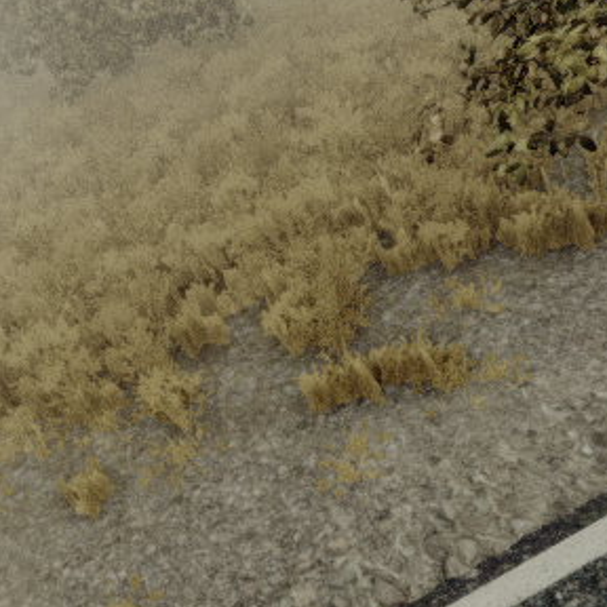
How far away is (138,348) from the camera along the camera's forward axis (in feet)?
17.7

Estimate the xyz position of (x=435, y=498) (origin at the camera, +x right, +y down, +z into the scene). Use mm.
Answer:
(752, 1146, 3888)

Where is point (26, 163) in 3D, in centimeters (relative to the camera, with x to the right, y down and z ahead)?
(-456, -224, 1100)

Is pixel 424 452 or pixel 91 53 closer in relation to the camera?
pixel 424 452

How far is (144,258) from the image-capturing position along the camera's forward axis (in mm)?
7088

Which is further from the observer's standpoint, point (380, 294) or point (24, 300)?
point (24, 300)

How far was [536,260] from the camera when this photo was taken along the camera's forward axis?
5467 mm

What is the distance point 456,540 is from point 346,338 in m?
1.89

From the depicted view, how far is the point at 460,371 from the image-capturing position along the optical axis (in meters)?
4.62

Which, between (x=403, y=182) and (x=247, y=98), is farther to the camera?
(x=247, y=98)

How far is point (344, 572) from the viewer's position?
362 centimetres

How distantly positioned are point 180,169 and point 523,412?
5.91 m

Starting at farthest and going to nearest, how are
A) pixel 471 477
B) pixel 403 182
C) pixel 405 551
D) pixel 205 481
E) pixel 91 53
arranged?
pixel 91 53, pixel 403 182, pixel 205 481, pixel 471 477, pixel 405 551

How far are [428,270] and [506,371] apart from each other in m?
1.40

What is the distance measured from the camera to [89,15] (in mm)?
11883

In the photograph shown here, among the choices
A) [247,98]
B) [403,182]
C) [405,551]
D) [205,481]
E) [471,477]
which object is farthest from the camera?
[247,98]

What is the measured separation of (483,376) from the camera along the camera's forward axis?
15.0 ft

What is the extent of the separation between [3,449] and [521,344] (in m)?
4.09

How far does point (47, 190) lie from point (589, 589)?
8.83m

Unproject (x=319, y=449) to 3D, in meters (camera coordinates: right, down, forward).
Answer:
(0.09, 0.99, 4.42)

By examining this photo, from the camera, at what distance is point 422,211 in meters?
5.98

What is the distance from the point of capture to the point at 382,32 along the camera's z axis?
34.0ft

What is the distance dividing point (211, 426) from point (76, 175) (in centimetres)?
588
